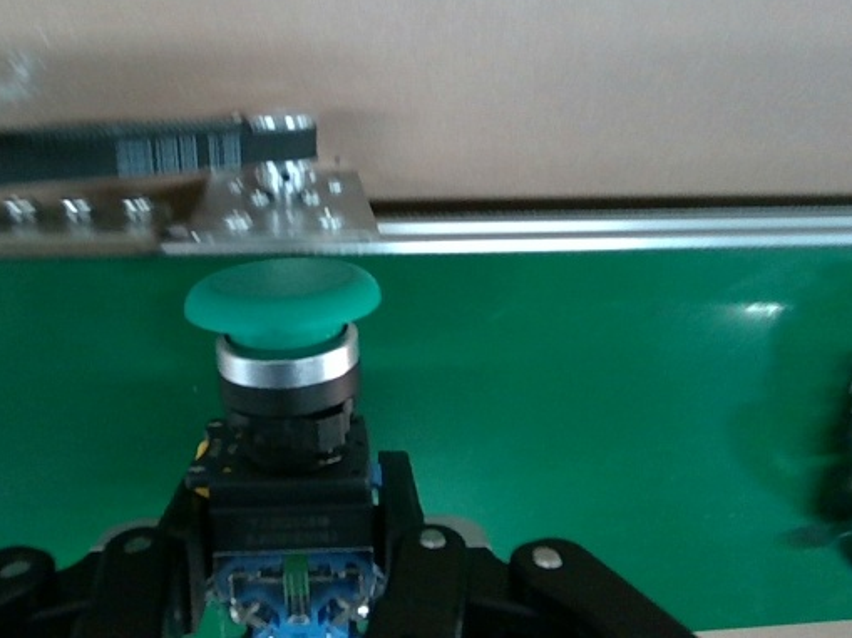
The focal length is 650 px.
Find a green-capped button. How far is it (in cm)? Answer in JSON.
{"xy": [277, 303], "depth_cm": 12.3}
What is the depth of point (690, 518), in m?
0.21
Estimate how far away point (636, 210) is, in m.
0.25
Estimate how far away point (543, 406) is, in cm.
18.7
